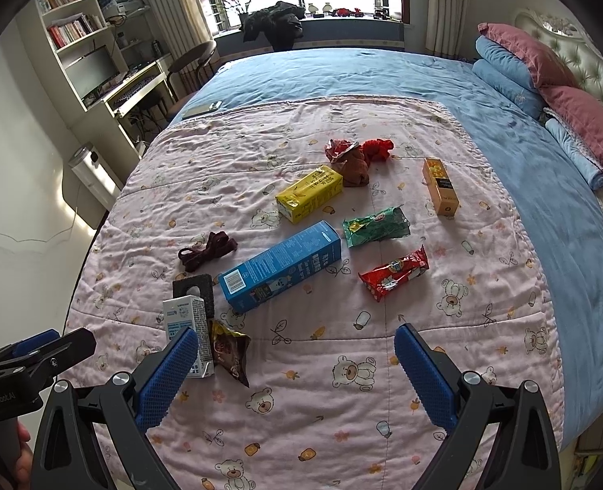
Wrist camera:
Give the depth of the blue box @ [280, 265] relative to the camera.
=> 32.6 centimeters.
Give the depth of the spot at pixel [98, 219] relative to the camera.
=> 123.2 centimeters.
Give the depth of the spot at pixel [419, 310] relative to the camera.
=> 30.9 centimeters.
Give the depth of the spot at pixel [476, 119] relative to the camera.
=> 60.0 centimeters.
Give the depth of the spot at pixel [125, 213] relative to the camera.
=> 51.2 centimeters.
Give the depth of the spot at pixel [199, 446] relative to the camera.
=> 23.5 centimeters.
